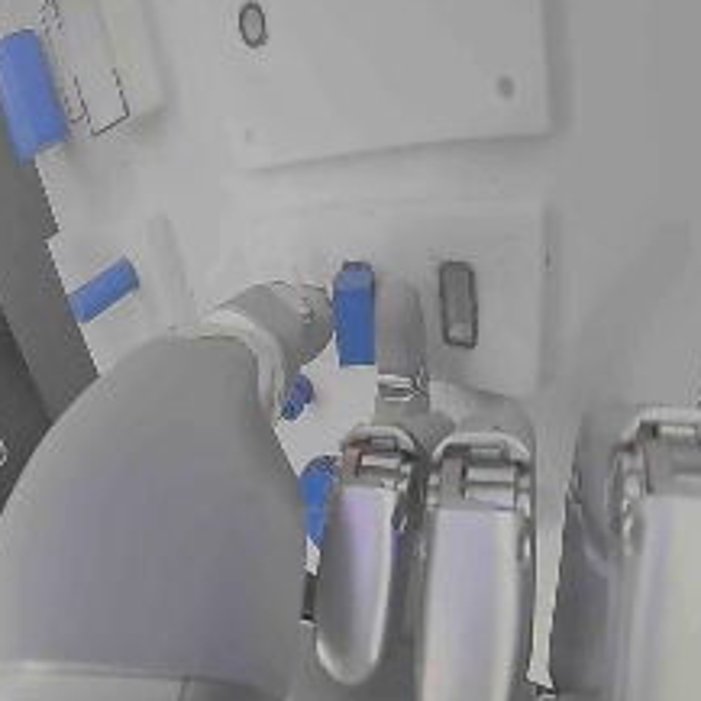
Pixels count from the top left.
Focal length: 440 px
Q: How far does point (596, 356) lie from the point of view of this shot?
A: 0.129 metres
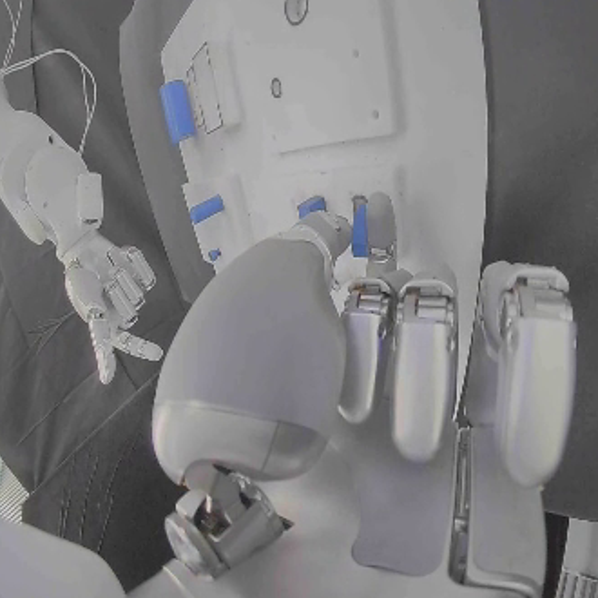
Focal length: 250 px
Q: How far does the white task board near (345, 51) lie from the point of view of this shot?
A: 0.110 metres
